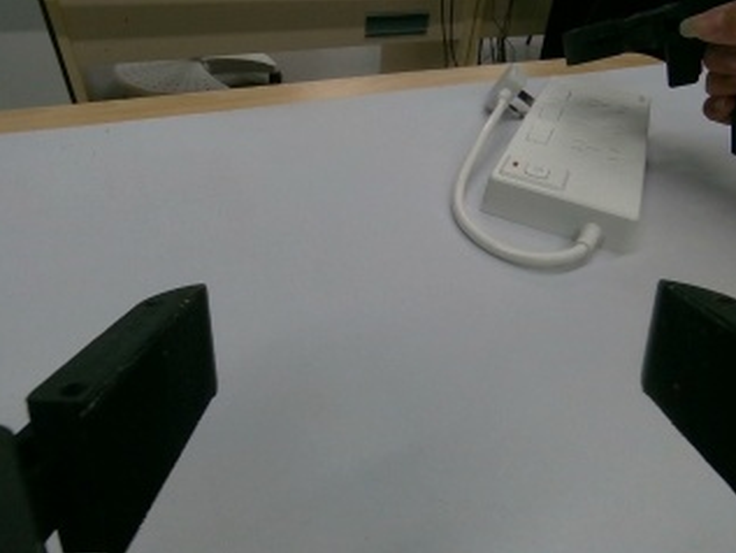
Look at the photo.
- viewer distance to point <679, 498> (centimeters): 17.8
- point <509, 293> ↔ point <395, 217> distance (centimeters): 8.4
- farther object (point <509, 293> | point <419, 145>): point <419, 145>
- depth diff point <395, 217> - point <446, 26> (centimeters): -124.8
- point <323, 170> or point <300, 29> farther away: point <300, 29>
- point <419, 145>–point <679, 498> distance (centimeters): 27.6
